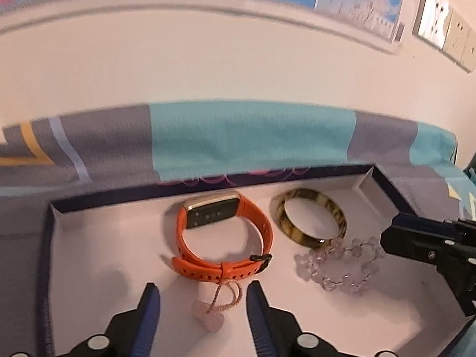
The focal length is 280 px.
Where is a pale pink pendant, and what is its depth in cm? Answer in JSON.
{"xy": [213, 319], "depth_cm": 15.6}
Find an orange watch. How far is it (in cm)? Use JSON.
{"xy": [203, 210], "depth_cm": 19.0}
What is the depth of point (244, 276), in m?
0.169
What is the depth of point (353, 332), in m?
0.156
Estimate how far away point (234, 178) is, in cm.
20.5
